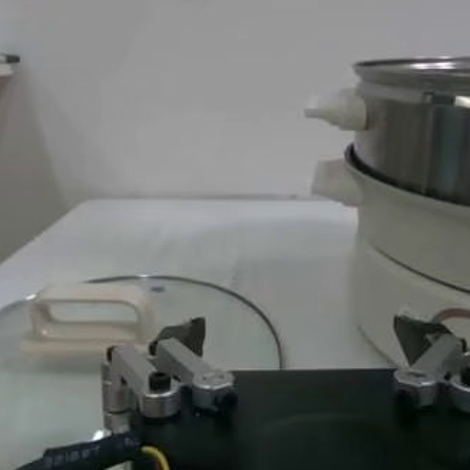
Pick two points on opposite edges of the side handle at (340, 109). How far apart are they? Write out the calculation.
Physical size ≈ 4.6 cm
Edges: (304, 109), (367, 109)
Size in the image = 367 − 304 = 63 px
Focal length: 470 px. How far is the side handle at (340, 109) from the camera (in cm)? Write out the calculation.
Distance = focal length × physical size / size in the image = 470 × 4.6 / 63 = 34.3 cm
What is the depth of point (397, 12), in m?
0.646
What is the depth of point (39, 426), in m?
0.315
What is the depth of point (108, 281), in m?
0.502
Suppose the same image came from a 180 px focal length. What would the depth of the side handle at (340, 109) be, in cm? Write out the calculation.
Distance = focal length × physical size / size in the image = 180 × 4.6 / 63 = 13.1 cm
